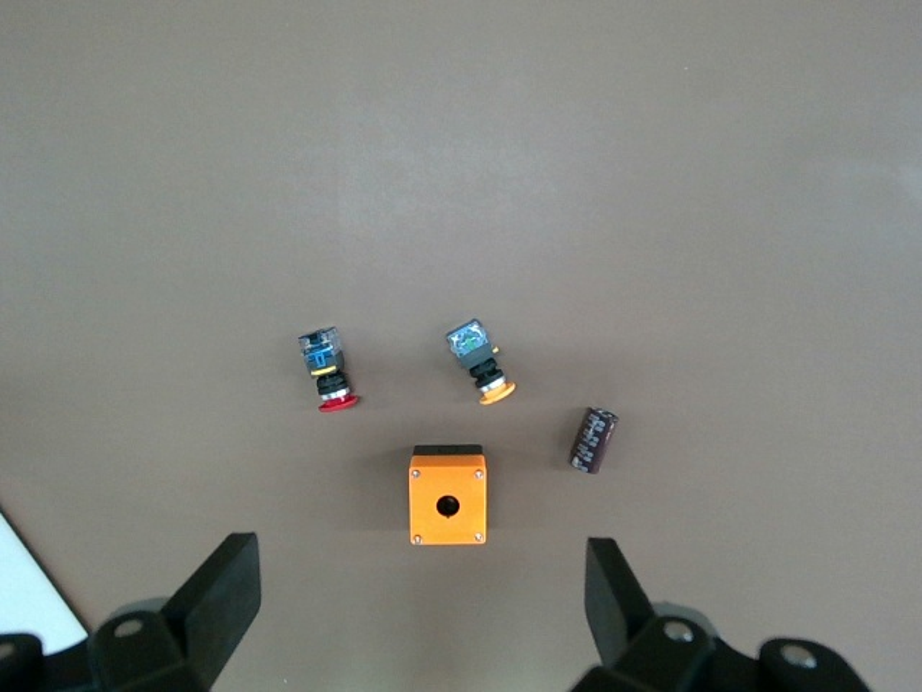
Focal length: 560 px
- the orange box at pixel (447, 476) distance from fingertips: 0.362m
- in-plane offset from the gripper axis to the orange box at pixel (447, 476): 0.002m left, 0.101m down
